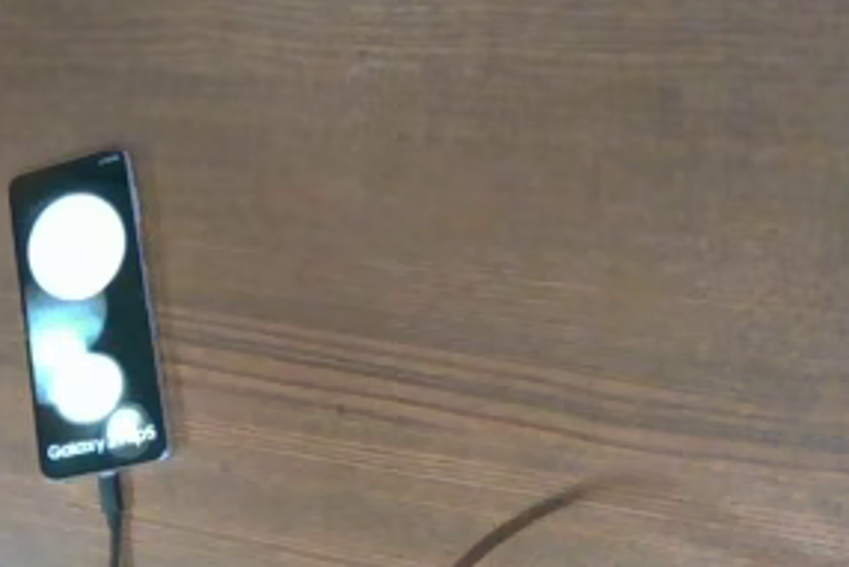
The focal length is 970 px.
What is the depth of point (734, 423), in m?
0.409
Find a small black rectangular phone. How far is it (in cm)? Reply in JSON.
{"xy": [102, 423], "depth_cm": 48.2}
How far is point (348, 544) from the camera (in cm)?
44.4
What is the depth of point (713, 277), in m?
0.422
